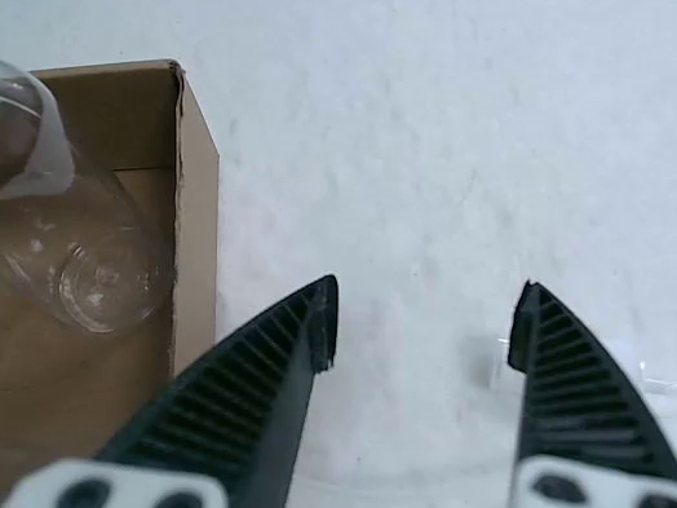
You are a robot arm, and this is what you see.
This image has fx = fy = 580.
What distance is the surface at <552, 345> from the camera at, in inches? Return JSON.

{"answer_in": 4.5}

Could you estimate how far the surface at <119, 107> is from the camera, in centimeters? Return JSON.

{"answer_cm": 19.8}

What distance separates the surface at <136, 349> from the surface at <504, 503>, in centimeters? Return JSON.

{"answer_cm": 13.0}

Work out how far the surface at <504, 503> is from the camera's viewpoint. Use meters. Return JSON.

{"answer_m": 0.174}

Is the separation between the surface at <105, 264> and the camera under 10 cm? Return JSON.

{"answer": false}

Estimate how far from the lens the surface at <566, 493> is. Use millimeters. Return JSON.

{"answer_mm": 77}

